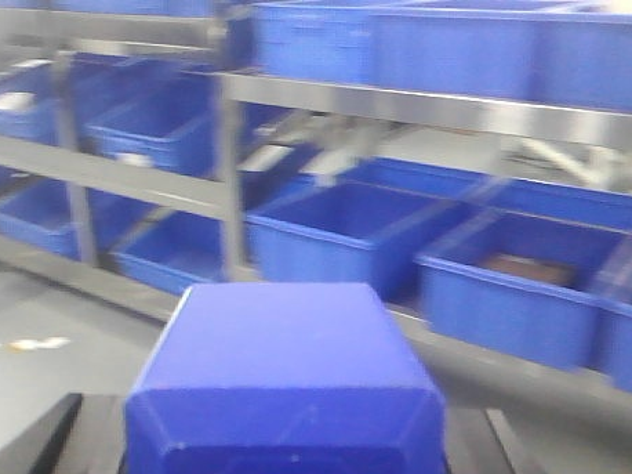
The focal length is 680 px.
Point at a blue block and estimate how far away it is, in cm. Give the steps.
Position in the image: (284, 408)
Edges: (129, 471), (440, 471)
Span in the image = 440 - 129 = 311 px
Physical span ≈ 4.2 cm
Depth = focal length · physical span / span in the image = 680 · 4.2 / 311 = 9.2 cm
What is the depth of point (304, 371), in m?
0.10
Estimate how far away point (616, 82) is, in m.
1.14
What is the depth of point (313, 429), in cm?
8.8
